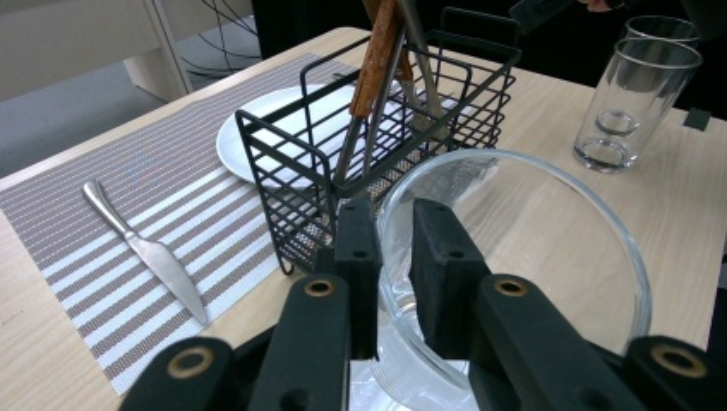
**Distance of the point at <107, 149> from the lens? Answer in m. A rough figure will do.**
0.43 m

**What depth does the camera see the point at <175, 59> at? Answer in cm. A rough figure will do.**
161 cm

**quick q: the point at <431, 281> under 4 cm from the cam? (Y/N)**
N

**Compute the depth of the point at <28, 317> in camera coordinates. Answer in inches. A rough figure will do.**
11 in

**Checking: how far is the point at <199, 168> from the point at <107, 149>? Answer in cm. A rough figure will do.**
13 cm

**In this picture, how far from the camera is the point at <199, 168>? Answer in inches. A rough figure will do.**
16 in

